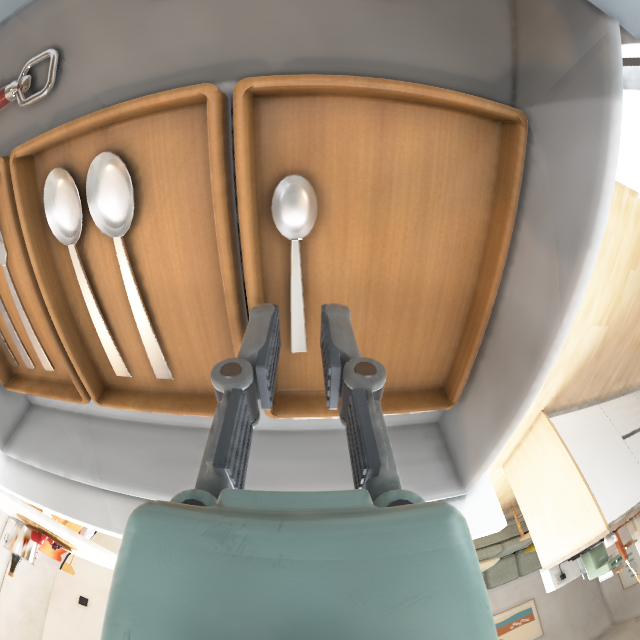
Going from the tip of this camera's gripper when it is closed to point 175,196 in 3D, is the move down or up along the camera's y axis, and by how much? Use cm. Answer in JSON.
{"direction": "up", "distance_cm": 8.8}

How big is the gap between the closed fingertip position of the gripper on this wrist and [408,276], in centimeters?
10.6

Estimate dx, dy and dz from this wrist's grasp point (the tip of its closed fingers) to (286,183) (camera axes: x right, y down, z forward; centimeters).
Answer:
(-1.0, -8.9, 2.8)

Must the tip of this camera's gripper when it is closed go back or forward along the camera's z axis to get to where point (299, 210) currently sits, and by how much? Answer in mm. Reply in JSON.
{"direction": "forward", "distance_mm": 40}

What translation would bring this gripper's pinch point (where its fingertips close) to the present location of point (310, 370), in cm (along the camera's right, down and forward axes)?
(0.1, 3.0, 11.0)

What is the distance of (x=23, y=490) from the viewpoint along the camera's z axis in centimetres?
18.8

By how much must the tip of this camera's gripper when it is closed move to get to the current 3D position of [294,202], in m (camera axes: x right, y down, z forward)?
(-0.006, -0.081, 0.038)

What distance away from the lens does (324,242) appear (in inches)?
7.44

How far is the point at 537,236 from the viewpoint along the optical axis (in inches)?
5.84

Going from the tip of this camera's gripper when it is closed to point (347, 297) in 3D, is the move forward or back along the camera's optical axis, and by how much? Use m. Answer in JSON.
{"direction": "forward", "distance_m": 0.075}

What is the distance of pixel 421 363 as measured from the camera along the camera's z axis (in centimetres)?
24.7

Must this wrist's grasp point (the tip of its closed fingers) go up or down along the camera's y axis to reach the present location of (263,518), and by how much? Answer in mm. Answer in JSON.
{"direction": "down", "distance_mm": 26}

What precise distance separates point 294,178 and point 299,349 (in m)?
0.123

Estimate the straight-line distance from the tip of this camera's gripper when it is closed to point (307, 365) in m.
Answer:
0.110

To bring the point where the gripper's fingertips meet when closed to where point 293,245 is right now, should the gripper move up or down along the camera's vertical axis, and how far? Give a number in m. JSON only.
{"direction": "up", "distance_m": 0.056}

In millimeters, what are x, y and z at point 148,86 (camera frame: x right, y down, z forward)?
(-107, -146, 130)

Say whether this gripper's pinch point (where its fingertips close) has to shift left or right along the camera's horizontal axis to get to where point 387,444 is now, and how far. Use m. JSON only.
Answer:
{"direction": "right", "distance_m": 0.029}

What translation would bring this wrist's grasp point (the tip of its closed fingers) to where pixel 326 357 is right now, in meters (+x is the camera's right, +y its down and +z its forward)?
(0.011, 0.004, -0.020)
